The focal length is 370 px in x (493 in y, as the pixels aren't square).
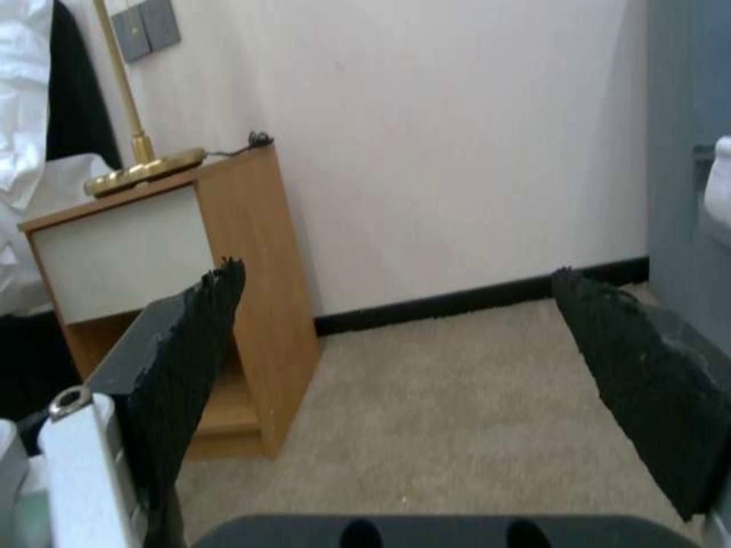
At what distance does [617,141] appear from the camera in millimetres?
832

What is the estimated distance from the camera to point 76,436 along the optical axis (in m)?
0.061

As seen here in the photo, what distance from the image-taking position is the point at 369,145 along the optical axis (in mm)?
938

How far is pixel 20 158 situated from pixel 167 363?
103.0 cm

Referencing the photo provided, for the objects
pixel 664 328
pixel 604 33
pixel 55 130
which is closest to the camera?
pixel 664 328

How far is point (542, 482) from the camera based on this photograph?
1.829 ft

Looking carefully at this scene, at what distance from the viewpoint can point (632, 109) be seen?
2.661ft

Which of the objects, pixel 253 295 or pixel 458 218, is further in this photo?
pixel 458 218

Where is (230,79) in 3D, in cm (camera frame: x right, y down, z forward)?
(-35.4, -38.7, 96.5)

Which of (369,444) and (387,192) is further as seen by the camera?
(387,192)

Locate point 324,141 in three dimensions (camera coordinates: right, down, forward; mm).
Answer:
(-108, -261, 957)

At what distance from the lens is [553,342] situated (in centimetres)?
80.8

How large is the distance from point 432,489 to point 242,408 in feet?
1.356

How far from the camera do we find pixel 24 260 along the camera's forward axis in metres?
0.689

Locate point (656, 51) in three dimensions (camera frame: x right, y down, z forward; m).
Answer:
(0.584, -0.340, 0.738)

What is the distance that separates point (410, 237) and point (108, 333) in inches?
28.81

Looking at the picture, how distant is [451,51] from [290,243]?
511mm

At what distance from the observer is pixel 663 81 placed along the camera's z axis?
72.6 cm

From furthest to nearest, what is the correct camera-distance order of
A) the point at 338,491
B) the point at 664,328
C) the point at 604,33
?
the point at 604,33
the point at 338,491
the point at 664,328

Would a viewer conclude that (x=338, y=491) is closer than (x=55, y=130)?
Yes

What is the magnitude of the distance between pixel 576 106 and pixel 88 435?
3.210ft

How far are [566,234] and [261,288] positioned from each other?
28.66 inches

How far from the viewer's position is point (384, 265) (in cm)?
100.8
